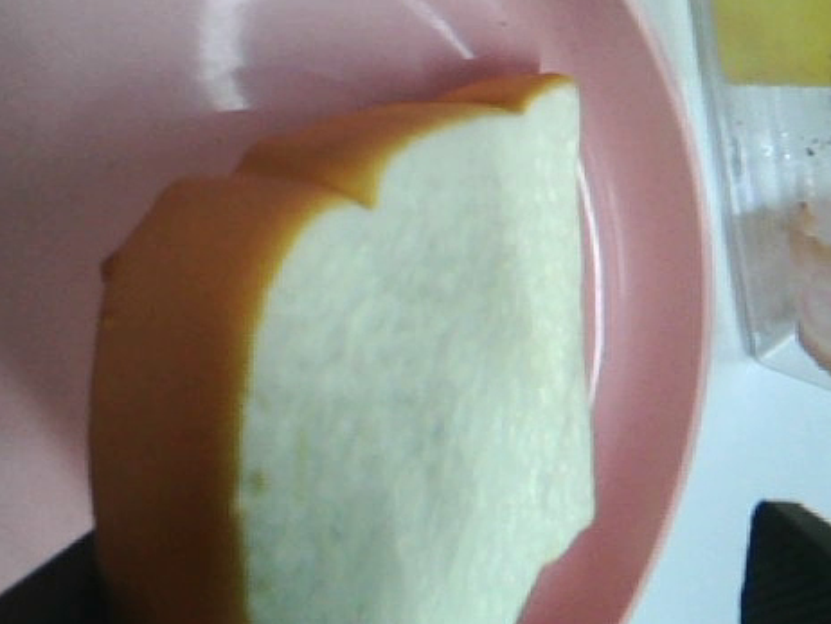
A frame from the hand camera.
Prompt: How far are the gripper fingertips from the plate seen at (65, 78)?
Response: Around 10.0 centimetres.

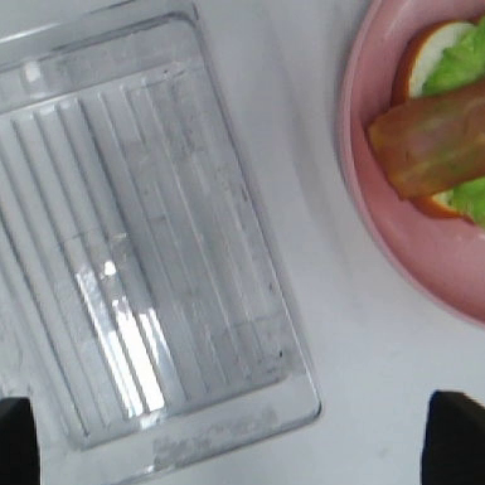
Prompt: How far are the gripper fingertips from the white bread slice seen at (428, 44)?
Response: Around 24.0 centimetres.

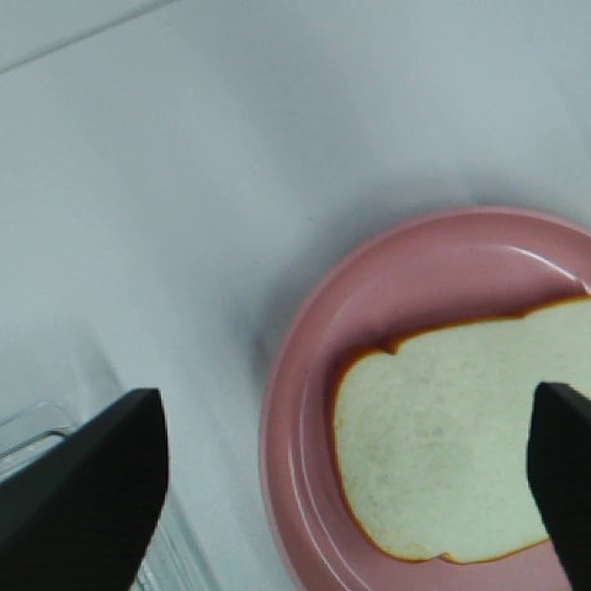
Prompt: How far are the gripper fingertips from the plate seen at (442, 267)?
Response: Around 17.9 centimetres.

